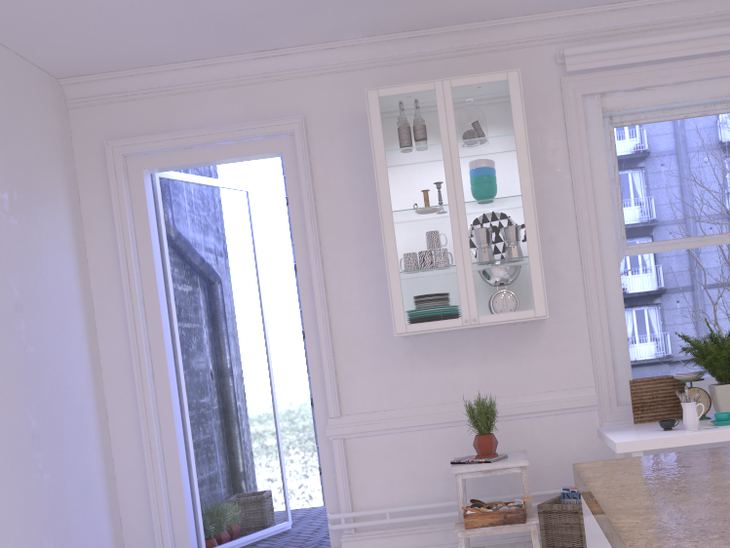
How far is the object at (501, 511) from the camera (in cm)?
428.6
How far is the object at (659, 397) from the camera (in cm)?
462.1
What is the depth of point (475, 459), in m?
4.519
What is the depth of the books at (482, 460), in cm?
452.2
